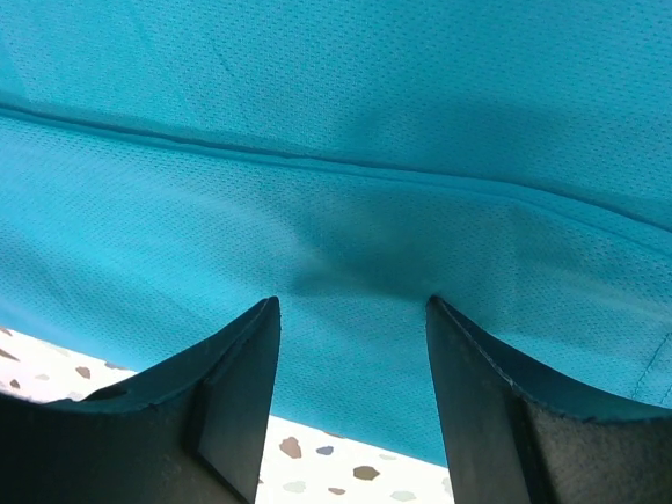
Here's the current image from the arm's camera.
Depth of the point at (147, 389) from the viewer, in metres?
0.077 metres

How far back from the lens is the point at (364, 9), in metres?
0.102 metres

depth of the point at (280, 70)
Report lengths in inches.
4.6 inches

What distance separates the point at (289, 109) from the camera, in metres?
0.122 metres

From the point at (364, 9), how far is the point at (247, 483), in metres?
0.112 metres

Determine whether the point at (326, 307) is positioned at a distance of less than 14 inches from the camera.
Yep

